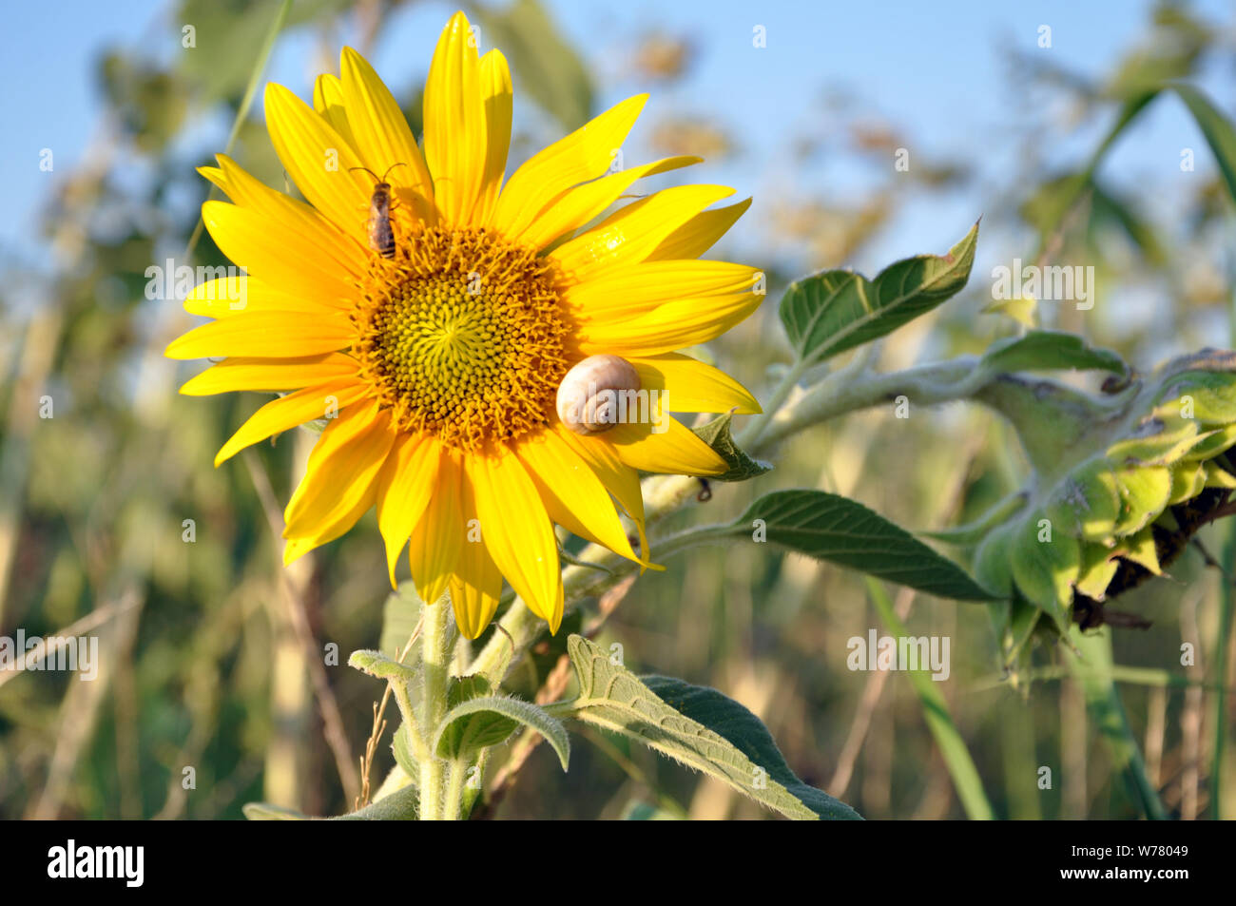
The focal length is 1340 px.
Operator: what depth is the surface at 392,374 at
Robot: 25.2 cm
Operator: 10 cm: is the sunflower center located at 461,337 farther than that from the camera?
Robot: yes
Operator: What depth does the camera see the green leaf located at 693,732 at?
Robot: 22.0 cm
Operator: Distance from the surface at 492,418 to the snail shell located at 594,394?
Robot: 2.8 cm
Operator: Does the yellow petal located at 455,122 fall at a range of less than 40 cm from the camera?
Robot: yes
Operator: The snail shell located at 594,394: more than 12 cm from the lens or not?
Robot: yes
